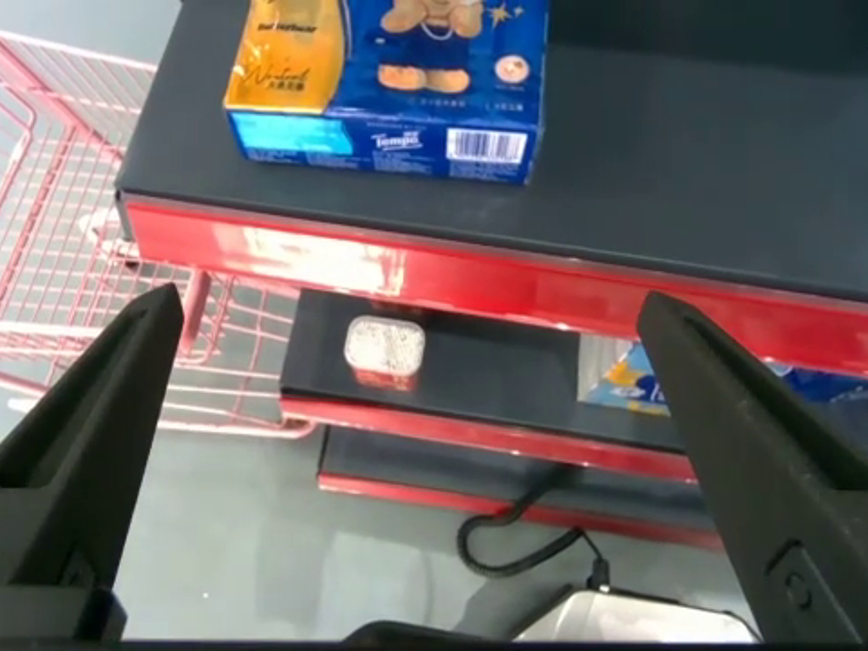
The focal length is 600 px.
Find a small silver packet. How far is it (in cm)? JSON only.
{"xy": [384, 349], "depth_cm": 67.8}
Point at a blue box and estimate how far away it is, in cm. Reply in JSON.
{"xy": [389, 73], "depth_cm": 30.5}
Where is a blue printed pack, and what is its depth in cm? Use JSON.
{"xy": [624, 377], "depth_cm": 60.5}
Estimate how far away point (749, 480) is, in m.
0.091
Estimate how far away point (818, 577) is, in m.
0.076
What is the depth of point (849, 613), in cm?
7.1
